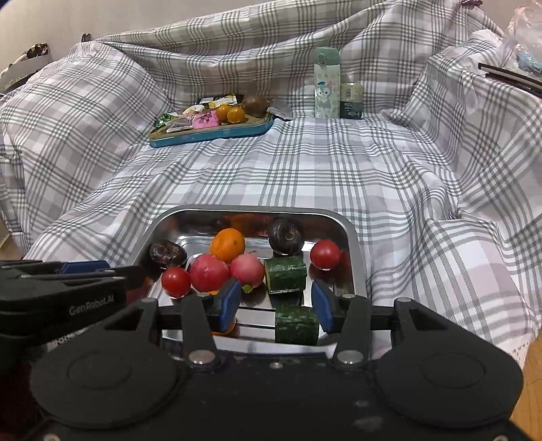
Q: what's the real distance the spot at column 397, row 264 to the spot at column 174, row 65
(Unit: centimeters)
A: 71.7 centimeters
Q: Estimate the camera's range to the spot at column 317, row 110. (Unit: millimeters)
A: 594 millimeters
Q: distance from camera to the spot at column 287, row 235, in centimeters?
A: 29.0 centimeters
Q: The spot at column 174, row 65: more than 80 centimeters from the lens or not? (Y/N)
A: N
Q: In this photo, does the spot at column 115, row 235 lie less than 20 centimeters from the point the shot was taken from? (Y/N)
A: N
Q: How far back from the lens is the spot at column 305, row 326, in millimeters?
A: 200 millimeters
